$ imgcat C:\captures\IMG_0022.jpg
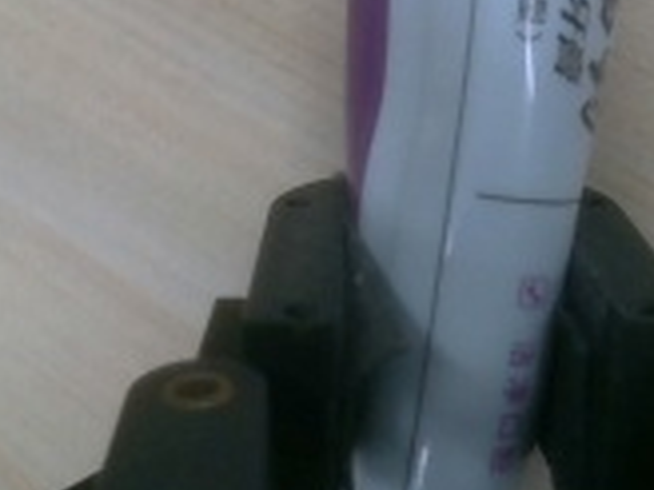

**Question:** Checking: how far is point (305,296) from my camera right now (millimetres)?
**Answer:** Around 73 mm

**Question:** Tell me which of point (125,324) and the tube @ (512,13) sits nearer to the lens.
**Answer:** The tube @ (512,13)

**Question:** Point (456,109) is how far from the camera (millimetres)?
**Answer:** Around 71 mm

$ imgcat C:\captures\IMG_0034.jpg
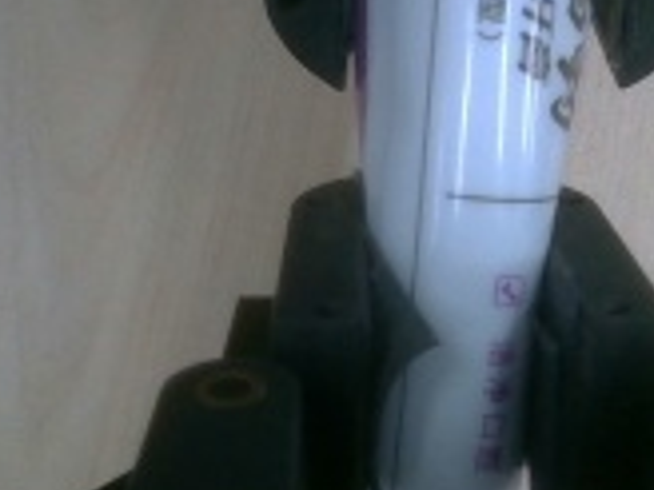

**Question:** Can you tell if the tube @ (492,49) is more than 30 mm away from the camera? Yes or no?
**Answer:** Yes

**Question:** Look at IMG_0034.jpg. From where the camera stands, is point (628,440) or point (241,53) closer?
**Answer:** Point (628,440)

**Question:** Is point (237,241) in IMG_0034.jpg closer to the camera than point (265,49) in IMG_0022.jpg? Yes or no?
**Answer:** No

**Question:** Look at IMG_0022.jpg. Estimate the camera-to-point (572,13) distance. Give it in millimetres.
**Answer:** Around 68 mm

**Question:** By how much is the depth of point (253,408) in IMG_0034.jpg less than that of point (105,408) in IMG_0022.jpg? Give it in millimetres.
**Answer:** 70 mm

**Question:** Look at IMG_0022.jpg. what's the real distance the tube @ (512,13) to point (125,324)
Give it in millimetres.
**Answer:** Around 82 mm

